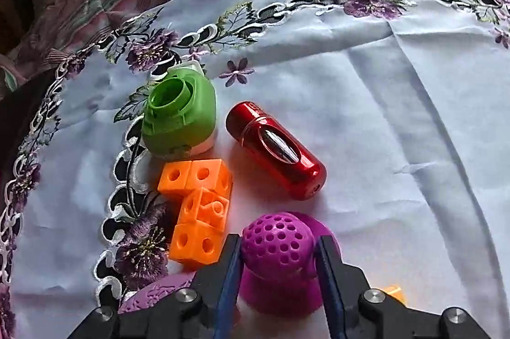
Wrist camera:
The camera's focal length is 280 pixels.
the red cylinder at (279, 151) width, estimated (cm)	2.3
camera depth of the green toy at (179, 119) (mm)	157
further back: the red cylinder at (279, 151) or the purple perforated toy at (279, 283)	red cylinder
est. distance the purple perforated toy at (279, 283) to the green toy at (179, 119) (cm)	10.7
